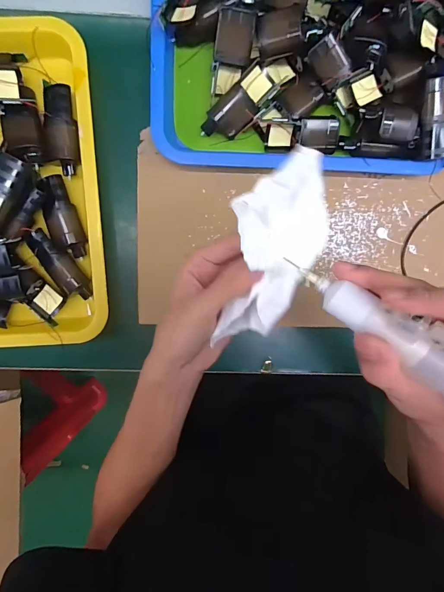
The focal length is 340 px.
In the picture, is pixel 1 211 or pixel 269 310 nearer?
pixel 269 310

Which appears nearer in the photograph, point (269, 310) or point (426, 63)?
point (269, 310)

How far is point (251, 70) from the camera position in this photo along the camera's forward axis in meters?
0.354

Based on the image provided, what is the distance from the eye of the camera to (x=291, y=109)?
0.360 m

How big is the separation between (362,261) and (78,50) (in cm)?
37.9

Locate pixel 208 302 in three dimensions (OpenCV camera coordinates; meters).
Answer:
(-0.010, 0.004, 0.243)

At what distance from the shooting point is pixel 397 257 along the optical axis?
1.332 ft

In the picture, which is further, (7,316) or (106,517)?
(7,316)

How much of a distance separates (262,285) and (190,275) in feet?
0.213

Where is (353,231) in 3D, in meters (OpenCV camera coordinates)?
(0.156, -0.076, 0.403)

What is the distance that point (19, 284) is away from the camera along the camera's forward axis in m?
0.359

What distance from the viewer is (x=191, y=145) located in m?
0.379

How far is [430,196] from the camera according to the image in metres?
0.399

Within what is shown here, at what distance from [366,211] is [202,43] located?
26.0cm

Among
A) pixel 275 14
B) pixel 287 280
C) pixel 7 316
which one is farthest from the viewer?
pixel 7 316

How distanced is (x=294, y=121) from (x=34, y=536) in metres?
1.377

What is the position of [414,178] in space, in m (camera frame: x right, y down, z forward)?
(0.225, -0.138, 0.399)

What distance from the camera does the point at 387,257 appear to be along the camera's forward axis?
0.405m

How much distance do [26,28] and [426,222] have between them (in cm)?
47.6

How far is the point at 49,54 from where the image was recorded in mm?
351

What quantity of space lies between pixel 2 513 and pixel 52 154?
426mm

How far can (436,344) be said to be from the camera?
184 mm

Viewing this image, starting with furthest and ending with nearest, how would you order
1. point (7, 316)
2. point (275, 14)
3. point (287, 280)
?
point (7, 316) → point (275, 14) → point (287, 280)
